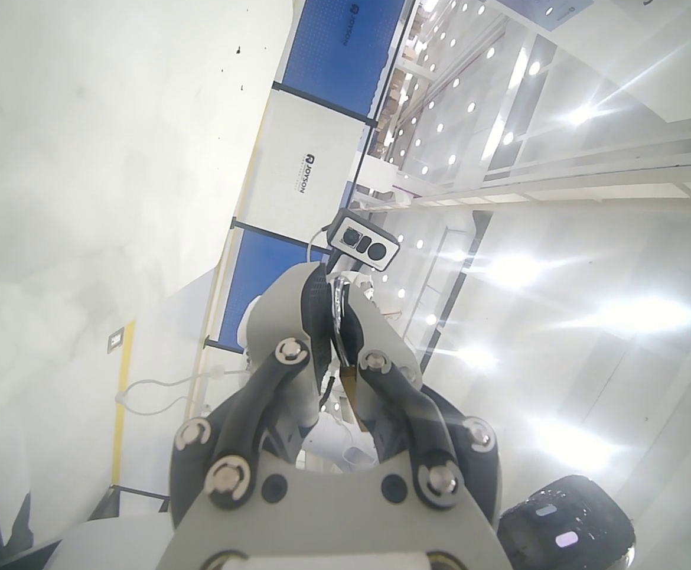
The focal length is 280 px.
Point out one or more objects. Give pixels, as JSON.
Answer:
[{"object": "brass lock", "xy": [350, 387]}]

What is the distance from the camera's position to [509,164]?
177.87 inches

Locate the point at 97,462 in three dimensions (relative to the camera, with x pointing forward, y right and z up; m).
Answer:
(1.699, -1.654, -1.184)

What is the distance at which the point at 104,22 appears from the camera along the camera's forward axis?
17.0cm

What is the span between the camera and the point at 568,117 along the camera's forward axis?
11.891 feet

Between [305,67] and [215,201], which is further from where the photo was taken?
[305,67]

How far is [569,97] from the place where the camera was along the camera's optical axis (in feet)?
11.73

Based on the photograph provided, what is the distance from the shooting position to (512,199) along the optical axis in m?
4.56

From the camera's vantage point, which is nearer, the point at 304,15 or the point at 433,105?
the point at 304,15

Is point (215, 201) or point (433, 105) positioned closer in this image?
point (215, 201)

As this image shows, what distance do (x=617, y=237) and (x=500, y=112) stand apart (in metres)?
2.53

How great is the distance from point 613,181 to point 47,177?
4.75 metres

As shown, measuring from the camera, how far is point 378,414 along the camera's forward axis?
83 millimetres

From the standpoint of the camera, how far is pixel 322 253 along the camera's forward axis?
3167 millimetres

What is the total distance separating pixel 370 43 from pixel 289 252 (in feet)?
7.09

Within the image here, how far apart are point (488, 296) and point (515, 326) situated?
675 mm

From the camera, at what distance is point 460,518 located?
5.5 centimetres

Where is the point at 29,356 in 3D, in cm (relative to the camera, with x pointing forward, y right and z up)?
(20.0, -25.1, -5.6)
